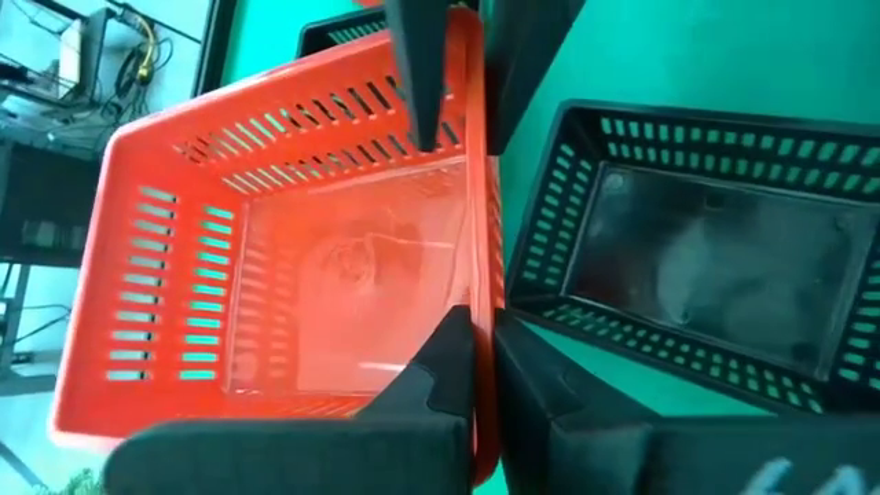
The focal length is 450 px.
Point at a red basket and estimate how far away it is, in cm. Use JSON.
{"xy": [294, 238], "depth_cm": 19.7}
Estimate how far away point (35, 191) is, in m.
1.966
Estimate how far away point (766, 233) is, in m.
0.218
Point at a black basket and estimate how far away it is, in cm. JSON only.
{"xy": [752, 184], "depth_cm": 22.0}
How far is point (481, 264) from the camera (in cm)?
9.8
